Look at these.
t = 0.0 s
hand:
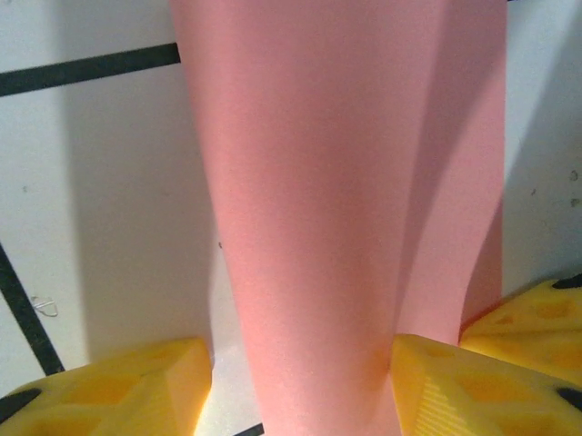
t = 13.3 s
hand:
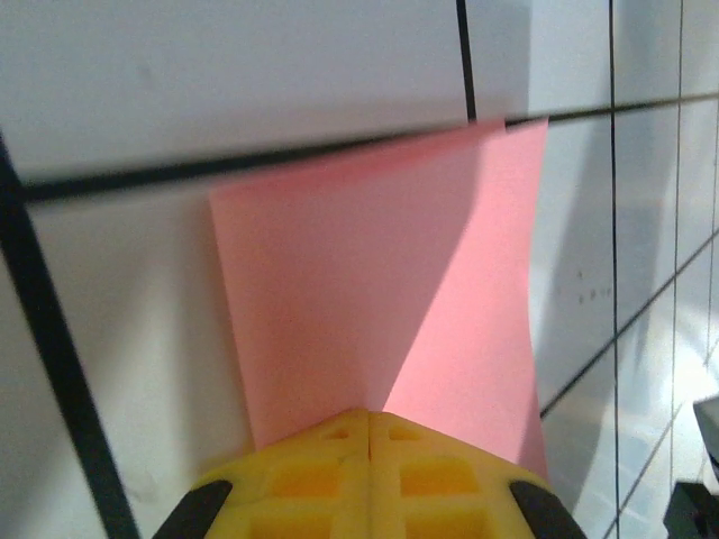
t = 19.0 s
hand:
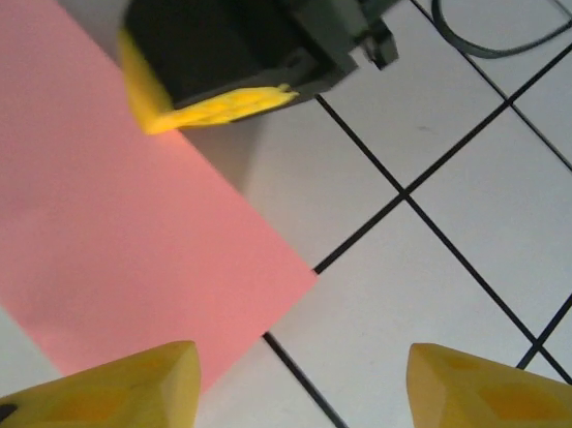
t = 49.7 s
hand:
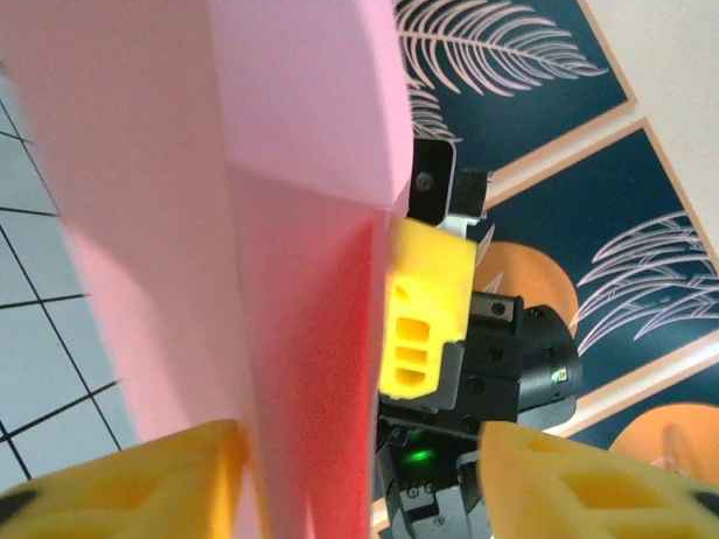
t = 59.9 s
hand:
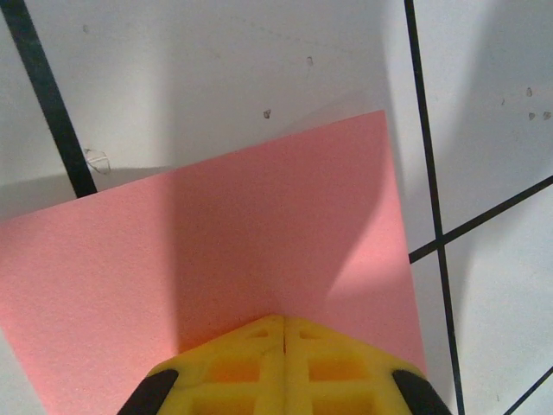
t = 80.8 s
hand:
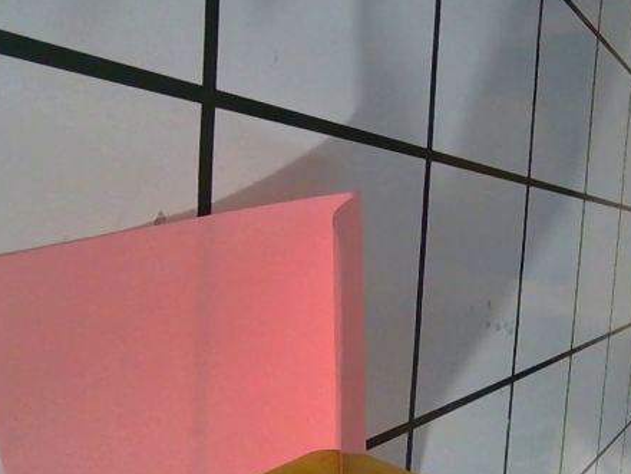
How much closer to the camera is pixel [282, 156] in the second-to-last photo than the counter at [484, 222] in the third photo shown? 13.0 cm
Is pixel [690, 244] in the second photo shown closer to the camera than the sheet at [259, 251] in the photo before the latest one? No
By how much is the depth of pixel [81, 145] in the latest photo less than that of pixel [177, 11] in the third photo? 2.0 cm
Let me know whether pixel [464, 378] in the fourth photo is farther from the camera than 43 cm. No
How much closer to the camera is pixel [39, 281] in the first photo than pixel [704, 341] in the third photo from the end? 55.2 cm
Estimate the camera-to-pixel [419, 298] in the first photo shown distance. 11.0 cm
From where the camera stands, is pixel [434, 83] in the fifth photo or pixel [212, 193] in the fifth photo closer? Pixel [212, 193] in the fifth photo
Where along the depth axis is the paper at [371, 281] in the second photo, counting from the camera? 9.3 cm
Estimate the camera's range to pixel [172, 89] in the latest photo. 12.3 cm
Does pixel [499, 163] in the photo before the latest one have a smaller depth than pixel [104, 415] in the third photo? No
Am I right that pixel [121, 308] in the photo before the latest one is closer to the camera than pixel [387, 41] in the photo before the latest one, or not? Yes
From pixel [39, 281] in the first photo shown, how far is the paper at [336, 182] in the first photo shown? 7.0 cm
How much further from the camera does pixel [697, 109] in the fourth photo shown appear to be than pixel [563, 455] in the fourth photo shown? 52.9 cm
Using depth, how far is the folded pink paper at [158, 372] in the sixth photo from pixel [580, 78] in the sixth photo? 31.0 cm
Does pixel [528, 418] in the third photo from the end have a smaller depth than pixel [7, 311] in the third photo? No
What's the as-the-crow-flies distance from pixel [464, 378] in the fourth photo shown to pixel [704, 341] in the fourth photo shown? 62.0 cm
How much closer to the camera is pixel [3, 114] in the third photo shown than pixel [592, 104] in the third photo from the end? 44.8 cm
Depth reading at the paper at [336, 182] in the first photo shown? 9.0 cm
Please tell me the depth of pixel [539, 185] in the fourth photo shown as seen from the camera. 64.3 cm
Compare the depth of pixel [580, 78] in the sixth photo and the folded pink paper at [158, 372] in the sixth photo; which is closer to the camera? The folded pink paper at [158, 372] in the sixth photo
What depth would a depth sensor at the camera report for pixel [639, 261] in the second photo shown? 21.6 cm
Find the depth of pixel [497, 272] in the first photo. 11.9 cm
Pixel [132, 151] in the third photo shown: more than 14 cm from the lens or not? Yes
